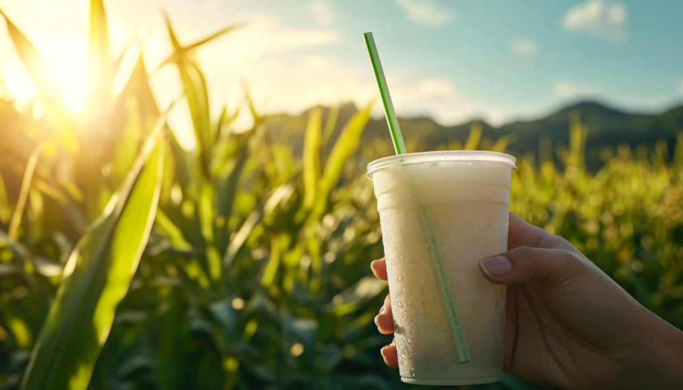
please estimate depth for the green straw 36.5cm
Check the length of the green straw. 20.5cm
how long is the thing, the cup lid 8.9cm
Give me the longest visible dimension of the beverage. 14.0cm
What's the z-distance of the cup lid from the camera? 36.9cm
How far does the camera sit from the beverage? 36.6cm
